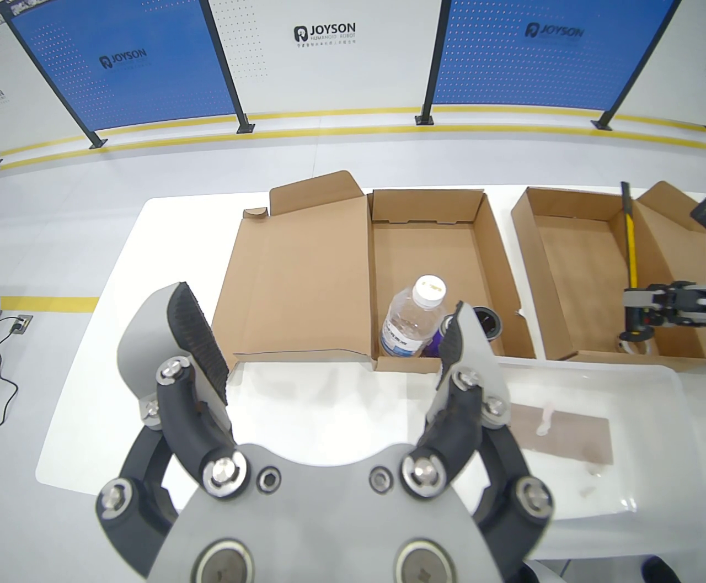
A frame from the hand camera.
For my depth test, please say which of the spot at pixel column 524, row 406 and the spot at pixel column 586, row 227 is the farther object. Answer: The spot at pixel column 586, row 227
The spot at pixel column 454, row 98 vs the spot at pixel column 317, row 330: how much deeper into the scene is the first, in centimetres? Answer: 159.2 centimetres
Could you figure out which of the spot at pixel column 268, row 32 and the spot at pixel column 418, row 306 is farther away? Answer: The spot at pixel column 268, row 32
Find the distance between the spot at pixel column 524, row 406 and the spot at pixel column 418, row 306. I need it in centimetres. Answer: 25.3 centimetres
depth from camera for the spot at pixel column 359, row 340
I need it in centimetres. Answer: 36.2 centimetres
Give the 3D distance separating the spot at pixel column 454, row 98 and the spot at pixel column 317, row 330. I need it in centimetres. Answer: 244.2 centimetres
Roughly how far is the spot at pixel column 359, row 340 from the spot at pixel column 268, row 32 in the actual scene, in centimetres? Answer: 229.3 centimetres
